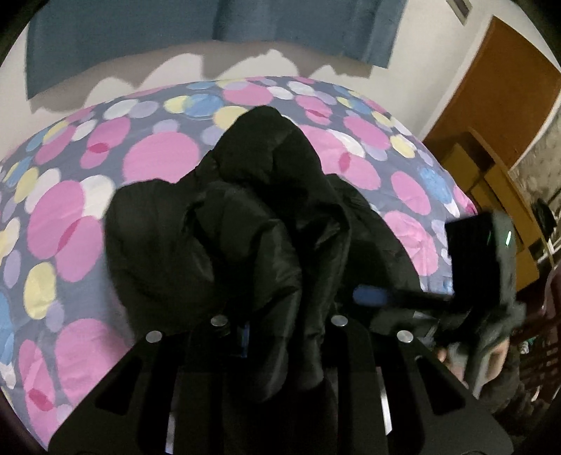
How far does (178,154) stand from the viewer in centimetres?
37.7

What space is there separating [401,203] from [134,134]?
2.075 ft

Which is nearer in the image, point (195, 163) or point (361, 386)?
point (361, 386)

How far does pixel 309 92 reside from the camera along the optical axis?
25.37 inches

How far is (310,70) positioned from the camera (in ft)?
2.599

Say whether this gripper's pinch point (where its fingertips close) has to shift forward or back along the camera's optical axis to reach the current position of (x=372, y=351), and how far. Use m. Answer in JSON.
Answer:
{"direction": "back", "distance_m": 0.071}

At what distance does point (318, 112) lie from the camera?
58.1 cm

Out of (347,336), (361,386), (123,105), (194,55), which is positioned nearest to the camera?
(361,386)

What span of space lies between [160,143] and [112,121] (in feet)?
0.655

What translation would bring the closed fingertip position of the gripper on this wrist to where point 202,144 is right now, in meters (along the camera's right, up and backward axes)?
(-0.161, 0.206, -0.275)

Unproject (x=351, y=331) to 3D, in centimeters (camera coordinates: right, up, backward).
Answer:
(2.7, -3.9, -7.2)

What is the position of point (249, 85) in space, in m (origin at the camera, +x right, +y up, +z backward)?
(-0.094, 0.441, -0.565)

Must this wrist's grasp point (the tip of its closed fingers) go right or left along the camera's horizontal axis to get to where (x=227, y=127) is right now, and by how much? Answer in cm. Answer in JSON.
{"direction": "left", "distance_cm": 12.1}

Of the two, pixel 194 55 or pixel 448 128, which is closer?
pixel 194 55

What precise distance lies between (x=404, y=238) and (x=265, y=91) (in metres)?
0.555

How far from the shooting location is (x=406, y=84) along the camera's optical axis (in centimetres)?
110.3

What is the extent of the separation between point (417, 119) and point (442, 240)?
1762 millimetres

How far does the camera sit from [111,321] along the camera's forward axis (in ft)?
0.641

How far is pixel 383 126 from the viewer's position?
2.174 ft

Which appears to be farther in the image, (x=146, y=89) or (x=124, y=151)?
(x=146, y=89)

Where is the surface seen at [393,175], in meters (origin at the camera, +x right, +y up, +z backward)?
(0.295, 0.137, -0.501)

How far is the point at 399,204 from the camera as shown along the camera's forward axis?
0.444 metres

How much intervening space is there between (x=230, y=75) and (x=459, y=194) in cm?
94.2

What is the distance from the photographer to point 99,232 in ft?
0.830

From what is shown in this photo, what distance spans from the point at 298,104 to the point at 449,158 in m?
1.461

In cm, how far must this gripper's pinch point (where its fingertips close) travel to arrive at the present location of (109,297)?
24.7

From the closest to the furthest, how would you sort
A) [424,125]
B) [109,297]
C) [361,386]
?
[361,386] < [109,297] < [424,125]
